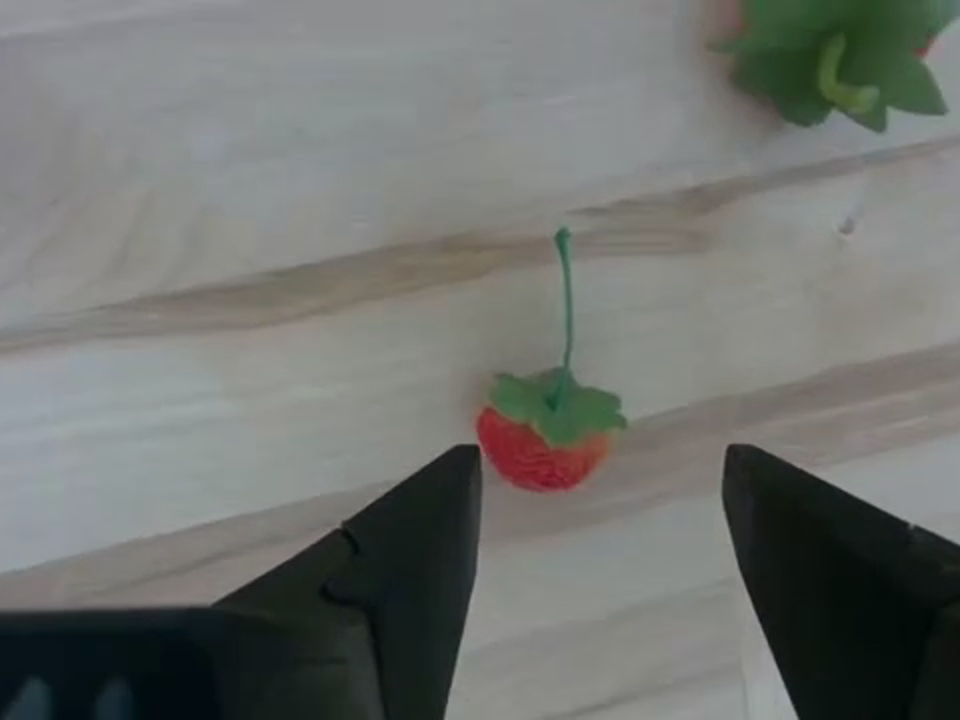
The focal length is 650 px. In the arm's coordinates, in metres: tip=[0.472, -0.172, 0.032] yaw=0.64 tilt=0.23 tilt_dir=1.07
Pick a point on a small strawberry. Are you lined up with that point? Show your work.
Small strawberry: at (545, 429)
Where the gripper would land: (581, 439)
Gap right in the image ≈ -0.007 m
Gap up in the image ≈ 0.002 m
Image right, in the arm's axes = (cos(yaw), sin(yaw)) = (cos(0.64), sin(0.64)) = (0.802, 0.597)
Image up, in the arm's axes = (-sin(yaw), cos(yaw)) = (-0.597, 0.802)
Move = gap right × image right + gap up × image up = -0.007 × (0.802, 0.597) + 0.002 × (-0.597, 0.802) = (-0.007, -0.003) m
Goal = tip + move = (0.472, -0.172) + (-0.007, -0.003) = (0.465, -0.175) m
Distance to move = √((-0.007)² + (-0.003)²) = 0.008 m
Lined up (within 0.02 m)? 0.008 < 0.02, so yes
